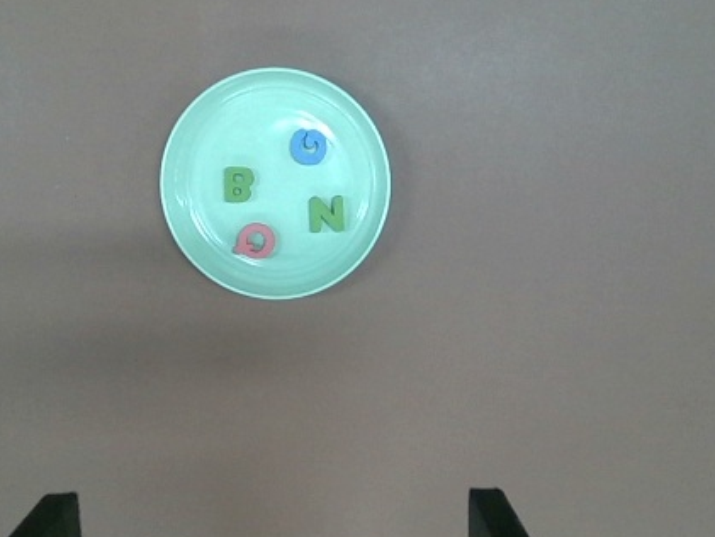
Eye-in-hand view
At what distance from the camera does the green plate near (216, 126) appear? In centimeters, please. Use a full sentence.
In camera coordinates, the green plate near (216, 126) has a depth of 57.0 centimeters.
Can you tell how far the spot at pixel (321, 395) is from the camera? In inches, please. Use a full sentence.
The spot at pixel (321, 395) appears at a camera distance of 24.6 inches.
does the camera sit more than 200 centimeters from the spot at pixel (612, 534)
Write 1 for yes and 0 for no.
0
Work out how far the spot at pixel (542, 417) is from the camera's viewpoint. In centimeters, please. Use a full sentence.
Measured from the camera, the spot at pixel (542, 417) is 63.5 centimeters away.
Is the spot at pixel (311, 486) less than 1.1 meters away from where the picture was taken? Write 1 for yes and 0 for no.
1
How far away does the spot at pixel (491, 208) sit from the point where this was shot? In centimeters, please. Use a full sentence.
Looking through the camera, the spot at pixel (491, 208) is about 59.6 centimeters away.
